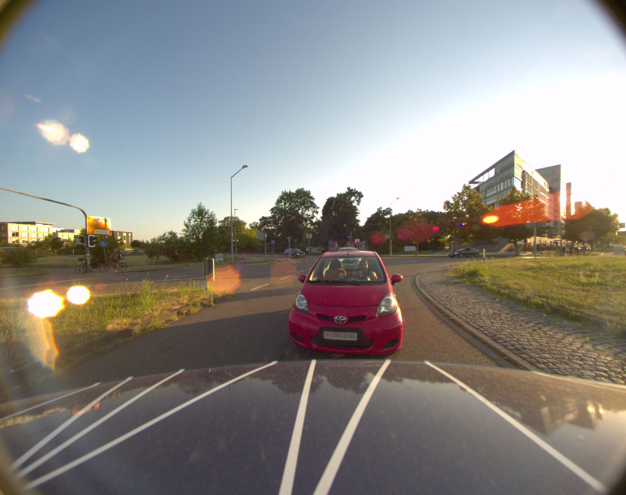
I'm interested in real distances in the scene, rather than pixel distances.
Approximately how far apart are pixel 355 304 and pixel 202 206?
31445mm

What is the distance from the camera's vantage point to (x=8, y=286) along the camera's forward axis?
39.8ft

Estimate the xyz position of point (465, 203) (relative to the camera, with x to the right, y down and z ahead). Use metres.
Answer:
(27.59, -8.51, 40.05)

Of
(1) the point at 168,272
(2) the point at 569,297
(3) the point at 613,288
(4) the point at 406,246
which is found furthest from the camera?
(4) the point at 406,246

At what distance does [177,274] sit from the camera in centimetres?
1594

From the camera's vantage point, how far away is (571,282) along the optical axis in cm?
738

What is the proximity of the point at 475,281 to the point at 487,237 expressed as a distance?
37903mm

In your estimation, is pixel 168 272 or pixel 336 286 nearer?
pixel 336 286

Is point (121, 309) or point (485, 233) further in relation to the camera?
point (485, 233)

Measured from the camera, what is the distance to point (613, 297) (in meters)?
5.60

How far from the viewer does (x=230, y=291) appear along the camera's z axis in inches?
348

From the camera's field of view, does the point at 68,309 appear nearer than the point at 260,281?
Yes

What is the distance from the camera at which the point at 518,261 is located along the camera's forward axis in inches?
665

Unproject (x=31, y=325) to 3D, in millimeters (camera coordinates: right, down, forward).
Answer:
(-5778, 1547, 4486)

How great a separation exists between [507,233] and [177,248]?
5360 cm

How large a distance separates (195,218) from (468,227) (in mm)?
43772

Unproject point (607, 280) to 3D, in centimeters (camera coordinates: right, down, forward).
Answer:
(974, 102, 731)

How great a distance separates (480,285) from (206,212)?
30.5 m

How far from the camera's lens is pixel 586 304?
16.2 ft

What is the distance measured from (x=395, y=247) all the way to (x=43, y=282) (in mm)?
63309

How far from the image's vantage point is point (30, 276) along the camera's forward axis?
1676 centimetres

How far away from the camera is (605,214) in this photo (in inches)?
2117

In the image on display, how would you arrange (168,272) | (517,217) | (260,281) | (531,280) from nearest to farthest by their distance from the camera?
(531,280)
(260,281)
(168,272)
(517,217)
